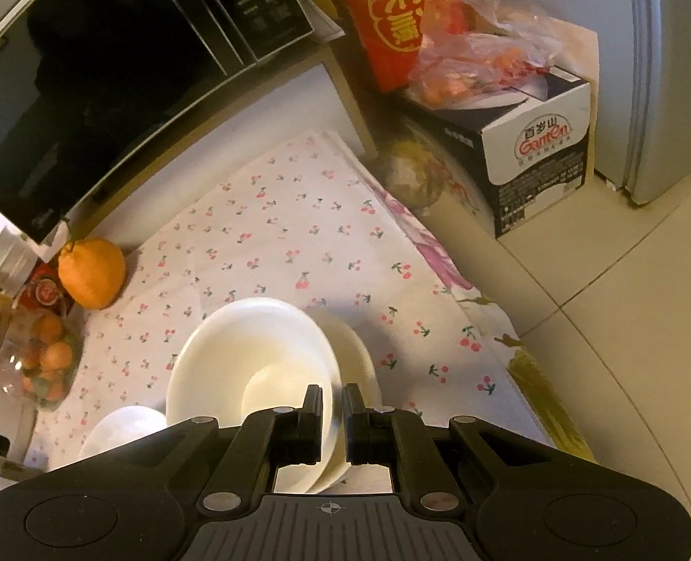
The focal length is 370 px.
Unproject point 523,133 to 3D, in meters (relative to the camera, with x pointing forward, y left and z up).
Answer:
(0.481, -0.266, 0.223)

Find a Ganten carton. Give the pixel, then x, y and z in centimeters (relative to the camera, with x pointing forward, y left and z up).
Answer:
[544, 154], at (52.4, -32.6, 21.0)

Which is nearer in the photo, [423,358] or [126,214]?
[423,358]

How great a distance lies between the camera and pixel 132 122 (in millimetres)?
349

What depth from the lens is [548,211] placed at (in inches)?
24.66

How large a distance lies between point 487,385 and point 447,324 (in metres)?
0.051

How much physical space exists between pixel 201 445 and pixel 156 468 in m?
0.015

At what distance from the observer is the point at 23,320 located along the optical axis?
341 mm

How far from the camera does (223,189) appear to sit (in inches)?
18.24

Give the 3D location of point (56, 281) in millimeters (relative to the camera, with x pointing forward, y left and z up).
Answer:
(423, 419, 6)

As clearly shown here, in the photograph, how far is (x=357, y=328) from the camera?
0.890 ft

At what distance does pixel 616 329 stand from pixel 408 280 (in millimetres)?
432

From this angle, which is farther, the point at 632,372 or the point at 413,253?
the point at 632,372

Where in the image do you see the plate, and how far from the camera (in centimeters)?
[127,425], 25.6 centimeters

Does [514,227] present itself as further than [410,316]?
Yes

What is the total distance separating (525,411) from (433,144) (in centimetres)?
53.8

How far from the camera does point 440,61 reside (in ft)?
1.573

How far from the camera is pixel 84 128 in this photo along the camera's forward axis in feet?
1.060

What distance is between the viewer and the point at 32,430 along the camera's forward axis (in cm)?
36.1
